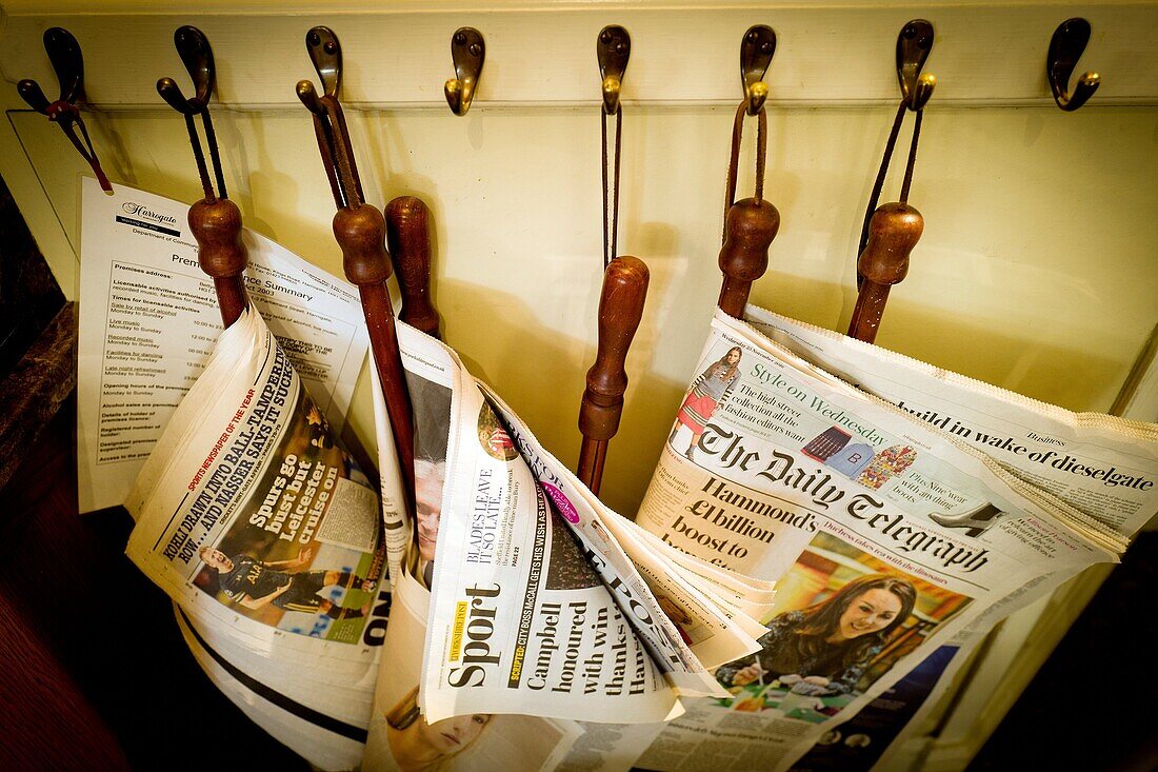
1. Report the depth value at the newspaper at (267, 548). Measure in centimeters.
59.4 centimeters
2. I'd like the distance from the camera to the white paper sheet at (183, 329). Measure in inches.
22.5 inches
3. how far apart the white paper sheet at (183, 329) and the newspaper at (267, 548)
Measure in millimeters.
181 millimeters
